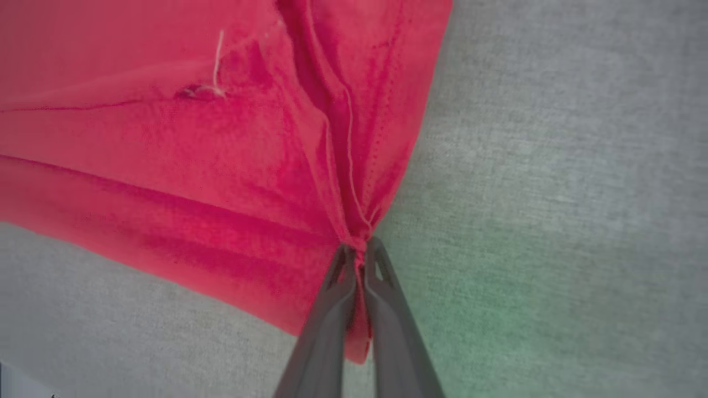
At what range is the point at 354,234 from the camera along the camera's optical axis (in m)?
0.100

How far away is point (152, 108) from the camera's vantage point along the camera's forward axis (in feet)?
0.414

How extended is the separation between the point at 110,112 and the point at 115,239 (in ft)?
0.209

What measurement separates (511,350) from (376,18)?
13.5cm

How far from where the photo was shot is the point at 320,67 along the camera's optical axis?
0.104 m

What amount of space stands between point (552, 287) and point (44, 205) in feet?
0.818

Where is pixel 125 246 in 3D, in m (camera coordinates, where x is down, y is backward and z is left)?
(0.025, -0.134, 0.113)

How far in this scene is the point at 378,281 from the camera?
0.076m

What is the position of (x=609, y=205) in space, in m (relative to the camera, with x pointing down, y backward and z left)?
(0.003, -0.094, -0.091)

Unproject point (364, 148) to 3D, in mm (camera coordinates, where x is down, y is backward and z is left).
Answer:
(-18, -103, -5)

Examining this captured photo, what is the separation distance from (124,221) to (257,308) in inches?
3.23

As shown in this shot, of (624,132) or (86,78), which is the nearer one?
(624,132)

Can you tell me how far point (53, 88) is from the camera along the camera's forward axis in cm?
14.1

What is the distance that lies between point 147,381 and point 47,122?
0.154 meters

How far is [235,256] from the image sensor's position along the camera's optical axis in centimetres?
12.0

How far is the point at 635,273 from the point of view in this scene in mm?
93

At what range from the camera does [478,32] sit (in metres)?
0.103

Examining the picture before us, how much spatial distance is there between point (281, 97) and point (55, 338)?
0.215m

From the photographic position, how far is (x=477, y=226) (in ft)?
0.337

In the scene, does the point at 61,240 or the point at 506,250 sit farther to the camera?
the point at 61,240

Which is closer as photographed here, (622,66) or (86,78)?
(622,66)
